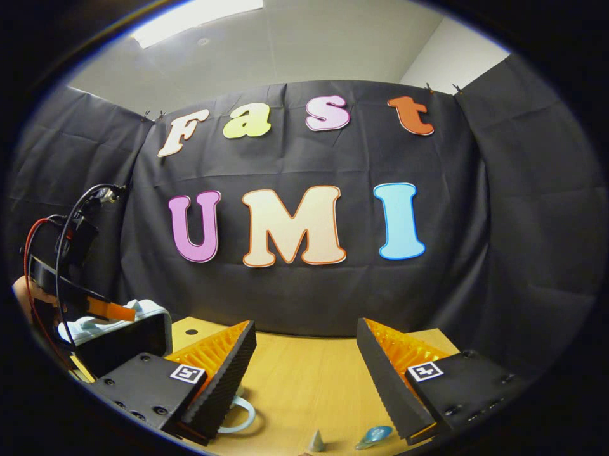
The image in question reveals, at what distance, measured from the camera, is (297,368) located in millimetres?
487

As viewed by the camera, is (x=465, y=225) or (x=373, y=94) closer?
(x=465, y=225)

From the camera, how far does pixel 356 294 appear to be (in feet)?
2.225

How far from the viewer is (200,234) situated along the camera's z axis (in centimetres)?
75.3

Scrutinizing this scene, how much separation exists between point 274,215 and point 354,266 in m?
0.358

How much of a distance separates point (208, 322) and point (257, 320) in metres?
0.252

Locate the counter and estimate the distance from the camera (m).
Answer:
(295, 386), 0.401 m

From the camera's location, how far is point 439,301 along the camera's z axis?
65.6 centimetres

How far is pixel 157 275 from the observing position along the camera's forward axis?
782 mm

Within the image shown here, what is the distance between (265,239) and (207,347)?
643 millimetres

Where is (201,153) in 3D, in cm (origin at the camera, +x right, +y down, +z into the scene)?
(-48.5, -40.0, 81.7)

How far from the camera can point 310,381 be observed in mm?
423

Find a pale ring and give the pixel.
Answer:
[241,415]

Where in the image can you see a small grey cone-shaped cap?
[317, 442]

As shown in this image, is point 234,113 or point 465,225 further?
point 234,113

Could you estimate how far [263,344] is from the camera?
0.624m

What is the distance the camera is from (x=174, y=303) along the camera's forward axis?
2.551ft

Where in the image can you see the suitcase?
[117,335]

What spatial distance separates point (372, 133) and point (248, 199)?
0.603m

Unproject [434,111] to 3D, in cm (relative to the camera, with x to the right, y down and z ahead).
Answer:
(63.8, -66.4, 70.0)

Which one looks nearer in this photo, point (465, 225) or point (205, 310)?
point (465, 225)
